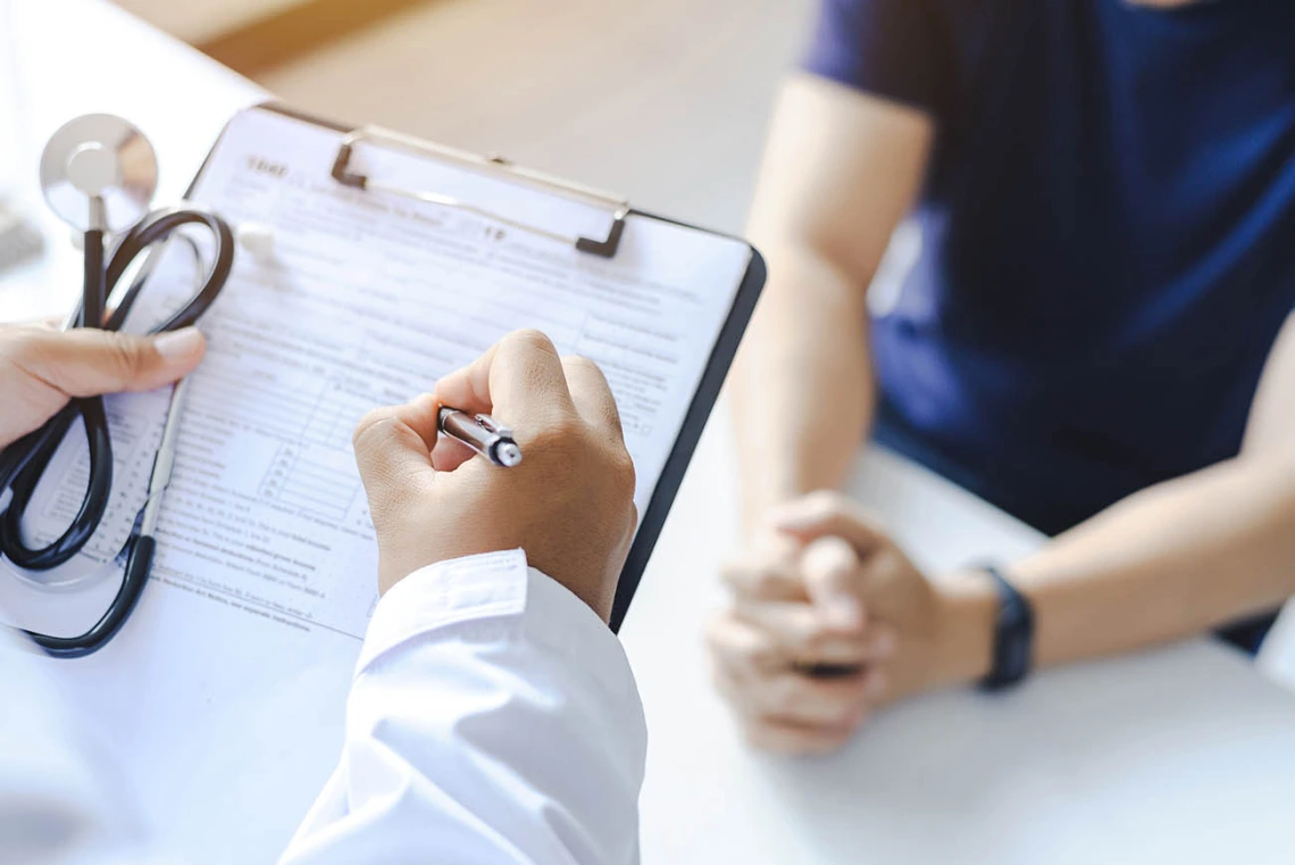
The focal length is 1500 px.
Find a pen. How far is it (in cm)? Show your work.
Position in the image: (481, 435)
Edge pixels: (441, 413), (520, 457)
Size in the image = sqrt((520 - 441)**2 + (457 - 413)**2) = 90 px
Real size ~ 3.2 cm
Distance from the camera = focal length * real size / size in the image = 1500 * 3.2 / 90 = 53.3 cm
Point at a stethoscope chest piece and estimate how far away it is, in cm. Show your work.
Position in the image: (99, 173)
Edge pixels: (49, 139), (148, 206)
Size in the image = sqrt((148 - 49)**2 + (206 - 139)**2) = 120 px
Real size ~ 5.2 cm
Distance from the camera = focal length * real size / size in the image = 1500 * 5.2 / 120 = 65.0 cm
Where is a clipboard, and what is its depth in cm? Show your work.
Position in the image: (583, 247)
Edge pixels: (276, 102), (700, 437)
Size in the image = sqrt((700 - 276)**2 + (437 - 102)**2) = 540 px
Real size ~ 21.8 cm
Distance from the camera = focal length * real size / size in the image = 1500 * 21.8 / 540 = 60.6 cm
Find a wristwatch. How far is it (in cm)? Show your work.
Position in the image: (1009, 634)
Edge pixels: (1001, 571), (1009, 687)
Size in the image = sqrt((1009 - 1001)**2 + (687 - 571)**2) = 116 px
Real size ~ 5.2 cm
Distance from the camera = focal length * real size / size in the image = 1500 * 5.2 / 116 = 67.2 cm
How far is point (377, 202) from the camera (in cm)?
63.4
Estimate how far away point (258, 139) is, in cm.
65.1
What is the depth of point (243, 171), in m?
0.64
